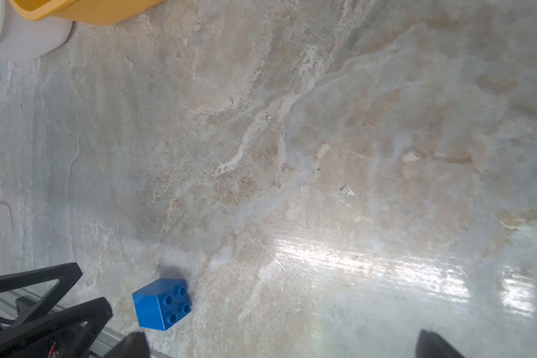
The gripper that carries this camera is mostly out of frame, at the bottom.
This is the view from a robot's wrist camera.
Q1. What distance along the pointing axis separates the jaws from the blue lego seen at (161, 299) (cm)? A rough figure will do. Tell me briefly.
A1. 12 cm in the pointing direction.

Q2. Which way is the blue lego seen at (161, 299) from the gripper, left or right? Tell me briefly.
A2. I'm going with left.

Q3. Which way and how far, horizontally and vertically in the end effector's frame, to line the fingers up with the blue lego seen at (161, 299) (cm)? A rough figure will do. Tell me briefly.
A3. Move 11 cm left and 11 cm down.

